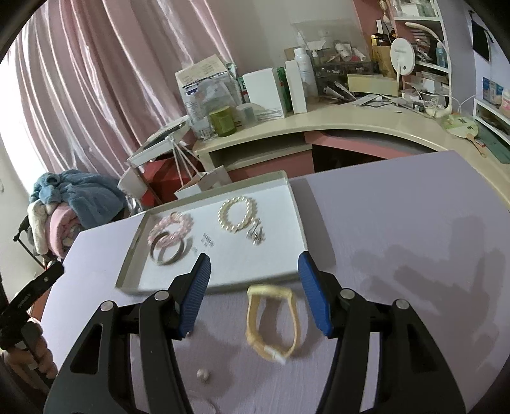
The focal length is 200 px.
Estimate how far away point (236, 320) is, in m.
0.195
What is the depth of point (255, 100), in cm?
61.6
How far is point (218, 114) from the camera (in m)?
0.595
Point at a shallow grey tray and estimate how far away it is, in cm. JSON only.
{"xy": [255, 260], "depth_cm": 24.9}
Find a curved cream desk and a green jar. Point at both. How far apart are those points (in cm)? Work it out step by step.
Curved cream desk: at (335, 124), depth ≈ 51.6 cm
Green jar: at (223, 121), depth ≈ 61.4 cm
Difference across the image ≈ 34.8 cm
Depth difference = 61.4 − 51.6 = 9.8 cm
Distance = √(difference across the image² + depth difference²) = √(34.8² + 9.8²) = 36.2 cm
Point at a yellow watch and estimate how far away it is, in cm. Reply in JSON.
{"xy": [271, 322], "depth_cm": 18.3}
